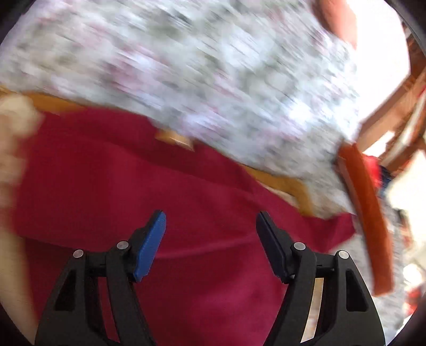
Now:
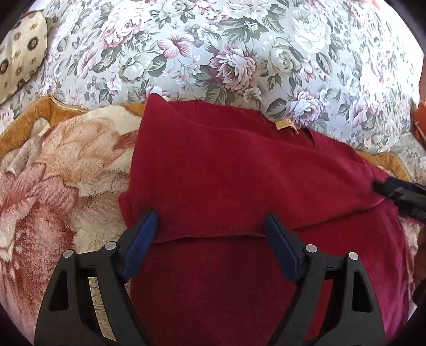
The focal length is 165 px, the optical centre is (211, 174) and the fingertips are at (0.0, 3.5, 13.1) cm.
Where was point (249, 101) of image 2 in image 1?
[141, 106]
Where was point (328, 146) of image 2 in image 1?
[215, 163]
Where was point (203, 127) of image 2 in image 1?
[73, 138]
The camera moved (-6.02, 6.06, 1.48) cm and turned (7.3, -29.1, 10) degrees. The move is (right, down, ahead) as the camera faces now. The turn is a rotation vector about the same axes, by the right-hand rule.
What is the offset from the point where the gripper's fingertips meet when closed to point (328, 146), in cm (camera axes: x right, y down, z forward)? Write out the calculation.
In image 1: (215, 163)
Lens distortion: too large to triangulate
Depth ~ 23.8 cm
Right of the camera ~ 21.0 cm
Down from the camera ~ -4.9 cm
From the fingertips = (right, down, depth) - fingertips = (21.0, -4.9, 23.8) - (0.0, 3.5, 13.1) = (21.0, -8.4, 10.7) cm
Between the fingers? no
